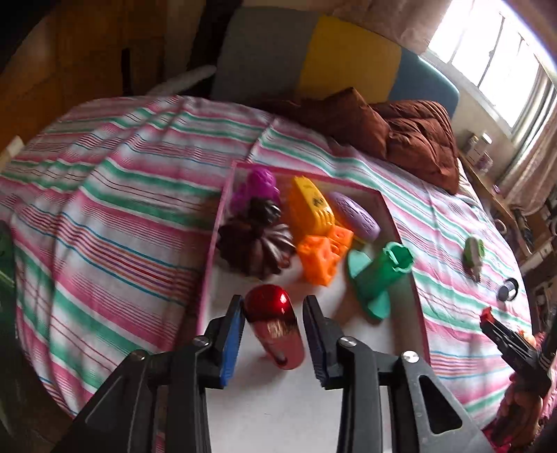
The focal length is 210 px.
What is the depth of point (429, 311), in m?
0.200
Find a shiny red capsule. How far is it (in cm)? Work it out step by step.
Location: (275, 328)
Edges: (254, 334), (297, 320)
Apparent span = √((297 − 254)² + (334 − 320)²) = 45 px
Actual span ≈ 2.3 cm
Depth = focal length × actual span ÷ apparent span = 210 × 2.3 ÷ 45 = 10.7 cm
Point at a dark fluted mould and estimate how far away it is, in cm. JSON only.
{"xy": [256, 247], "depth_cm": 15.6}
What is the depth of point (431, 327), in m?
0.188
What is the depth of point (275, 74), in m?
0.688
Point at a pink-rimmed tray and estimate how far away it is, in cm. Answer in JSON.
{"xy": [325, 325], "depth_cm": 8.9}
